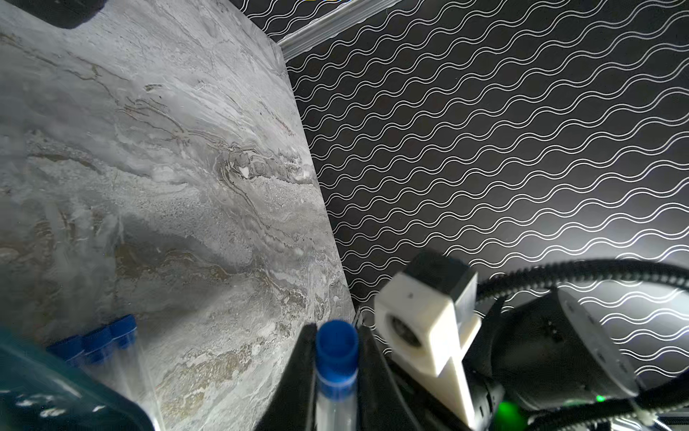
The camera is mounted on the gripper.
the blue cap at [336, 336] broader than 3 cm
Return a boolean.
false
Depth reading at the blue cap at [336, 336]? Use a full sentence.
The estimated depth of the blue cap at [336, 336] from the camera is 7.9 cm.
